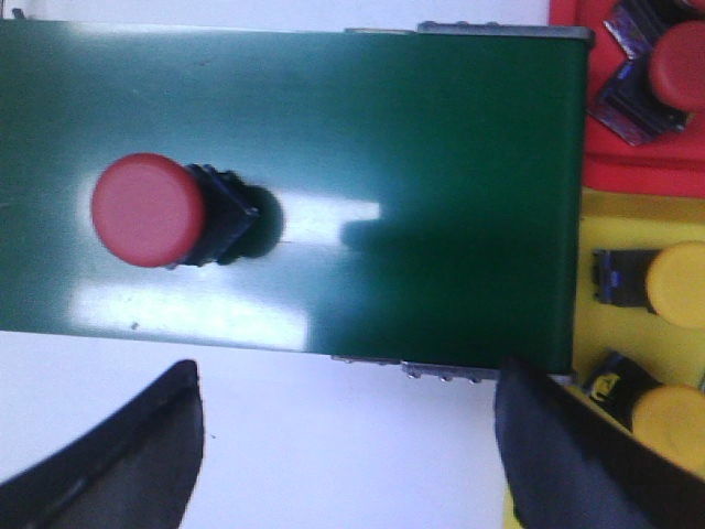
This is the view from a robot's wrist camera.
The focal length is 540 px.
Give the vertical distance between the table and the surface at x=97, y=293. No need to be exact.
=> 71 mm
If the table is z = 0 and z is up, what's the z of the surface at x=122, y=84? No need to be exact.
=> 70 mm
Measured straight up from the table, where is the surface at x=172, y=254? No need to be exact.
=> 131 mm
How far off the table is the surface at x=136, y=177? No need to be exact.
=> 133 mm
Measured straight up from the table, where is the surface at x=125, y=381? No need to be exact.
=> 0 mm
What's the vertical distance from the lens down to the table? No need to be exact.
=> 317 mm
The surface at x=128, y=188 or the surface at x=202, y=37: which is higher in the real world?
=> the surface at x=128, y=188
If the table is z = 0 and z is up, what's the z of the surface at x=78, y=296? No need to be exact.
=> 71 mm
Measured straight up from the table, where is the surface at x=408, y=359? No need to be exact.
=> 69 mm
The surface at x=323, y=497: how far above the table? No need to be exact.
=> 0 mm
